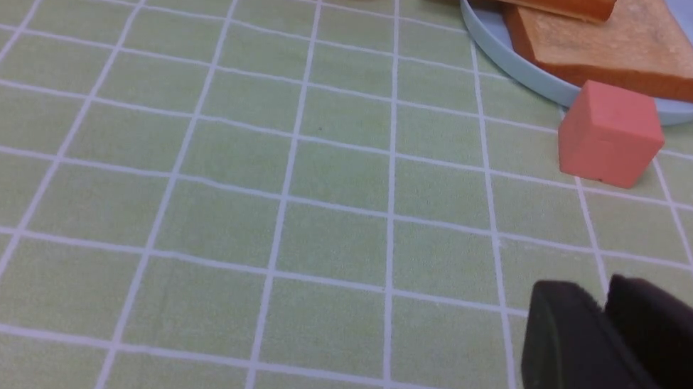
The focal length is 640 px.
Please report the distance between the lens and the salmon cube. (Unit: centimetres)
30.3 centimeters.
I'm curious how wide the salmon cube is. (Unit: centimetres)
4.9 centimeters.
